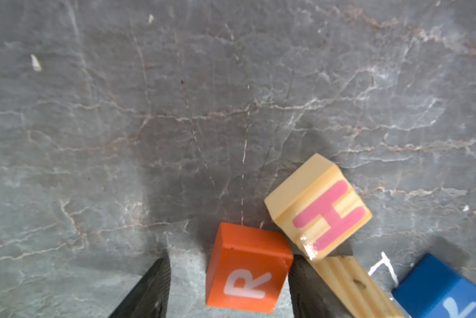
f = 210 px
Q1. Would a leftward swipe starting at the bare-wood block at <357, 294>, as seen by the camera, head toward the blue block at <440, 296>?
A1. No

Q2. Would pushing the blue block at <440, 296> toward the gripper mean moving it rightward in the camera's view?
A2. No

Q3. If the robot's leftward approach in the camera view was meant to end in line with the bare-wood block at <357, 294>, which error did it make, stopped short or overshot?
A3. Overshot

